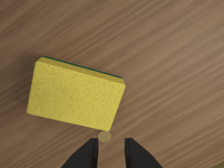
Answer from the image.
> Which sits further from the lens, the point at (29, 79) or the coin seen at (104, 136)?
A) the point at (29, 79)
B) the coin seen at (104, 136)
B
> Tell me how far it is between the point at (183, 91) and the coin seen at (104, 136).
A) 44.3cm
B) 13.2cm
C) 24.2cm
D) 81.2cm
B
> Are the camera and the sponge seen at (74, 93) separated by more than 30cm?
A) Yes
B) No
B
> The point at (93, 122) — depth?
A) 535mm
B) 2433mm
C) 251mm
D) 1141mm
C
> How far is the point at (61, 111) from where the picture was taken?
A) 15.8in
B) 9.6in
B
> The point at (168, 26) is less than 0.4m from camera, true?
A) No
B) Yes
B
